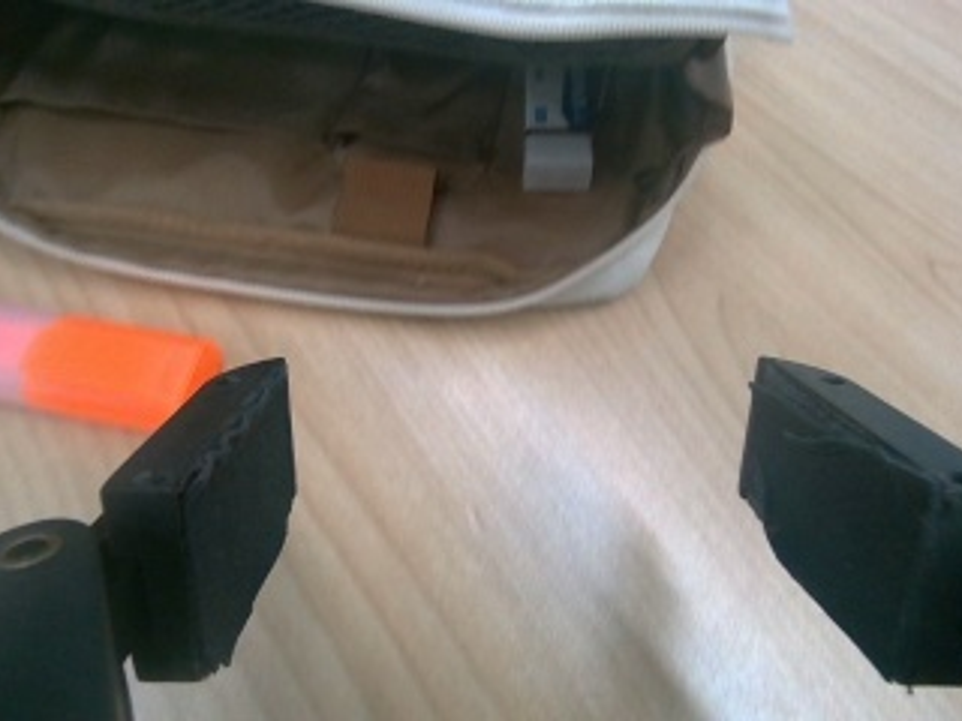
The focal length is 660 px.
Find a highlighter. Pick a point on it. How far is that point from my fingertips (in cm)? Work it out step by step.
Where the fingertips would meet: pixel (513, 397), depth ≈ 11.2 cm
Highlighter: pixel (79, 368), depth ≈ 15.4 cm
Forward = object depth - fingertip depth = 15.4 - 11.2 = 4.2 cm
Right of the fingertips ≈ -9.9 cm
Down from the fingertips ≈ -0.5 cm
Distance = √(forward² + right² + down²) = √(4.2² + (-9.9)² + (-0.5)²) = 10.8 cm
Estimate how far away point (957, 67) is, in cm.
19.8
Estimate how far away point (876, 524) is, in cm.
7.0
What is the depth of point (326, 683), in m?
0.13
